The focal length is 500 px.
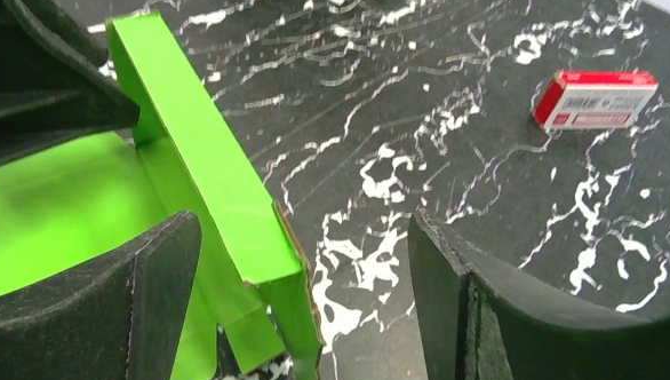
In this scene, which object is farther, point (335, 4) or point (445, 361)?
point (335, 4)

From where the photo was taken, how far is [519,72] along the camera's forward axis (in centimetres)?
37.7

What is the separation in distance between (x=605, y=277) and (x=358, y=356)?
0.146m

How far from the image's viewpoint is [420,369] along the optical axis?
0.749ft

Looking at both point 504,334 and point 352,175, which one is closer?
point 504,334

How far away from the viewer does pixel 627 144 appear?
0.342 meters

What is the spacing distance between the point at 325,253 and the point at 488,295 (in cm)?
17.9

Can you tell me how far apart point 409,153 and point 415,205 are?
4.0 centimetres

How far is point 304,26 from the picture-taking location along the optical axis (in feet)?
1.231

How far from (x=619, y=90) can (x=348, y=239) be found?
0.681ft

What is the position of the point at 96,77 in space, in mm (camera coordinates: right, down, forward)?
(-100, -47, 204)

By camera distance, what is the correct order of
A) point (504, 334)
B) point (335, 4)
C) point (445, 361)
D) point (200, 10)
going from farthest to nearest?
point (335, 4)
point (200, 10)
point (445, 361)
point (504, 334)

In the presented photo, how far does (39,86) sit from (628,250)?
30.9cm

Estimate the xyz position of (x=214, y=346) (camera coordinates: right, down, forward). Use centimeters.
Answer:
(-5.3, 6.9, 22.1)

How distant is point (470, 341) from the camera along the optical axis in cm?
9.1

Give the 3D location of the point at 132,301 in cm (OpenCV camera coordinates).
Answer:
(-4.0, 2.2, 9.8)

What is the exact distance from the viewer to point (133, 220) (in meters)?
0.253

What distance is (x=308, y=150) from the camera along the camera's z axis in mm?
300

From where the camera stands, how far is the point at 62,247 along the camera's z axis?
23.8cm

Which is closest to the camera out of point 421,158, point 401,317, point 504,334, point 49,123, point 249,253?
point 504,334

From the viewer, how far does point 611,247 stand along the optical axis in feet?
0.936

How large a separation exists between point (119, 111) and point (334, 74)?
16.2cm

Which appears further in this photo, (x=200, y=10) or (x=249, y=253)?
(x=200, y=10)
